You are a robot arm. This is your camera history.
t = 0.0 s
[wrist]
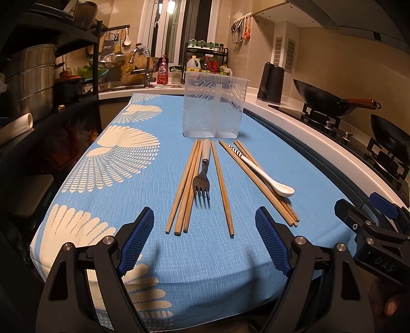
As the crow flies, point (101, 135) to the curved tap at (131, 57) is 969 millimeters.
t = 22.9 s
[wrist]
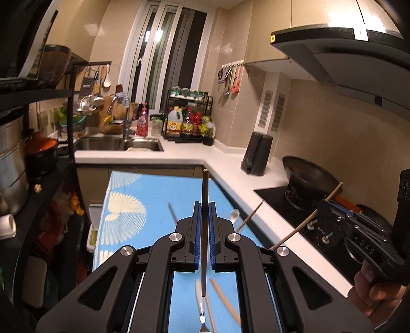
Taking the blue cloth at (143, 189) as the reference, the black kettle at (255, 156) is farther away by 225 millimeters.
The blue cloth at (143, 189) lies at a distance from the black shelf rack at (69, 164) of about 466 millimeters.
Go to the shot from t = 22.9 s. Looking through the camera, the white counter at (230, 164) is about 997 millimeters away.
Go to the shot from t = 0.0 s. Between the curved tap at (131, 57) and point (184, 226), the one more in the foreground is point (184, 226).
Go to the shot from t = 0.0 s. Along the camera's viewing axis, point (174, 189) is 211 millimeters out.
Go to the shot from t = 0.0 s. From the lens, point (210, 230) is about 159 millimeters away.
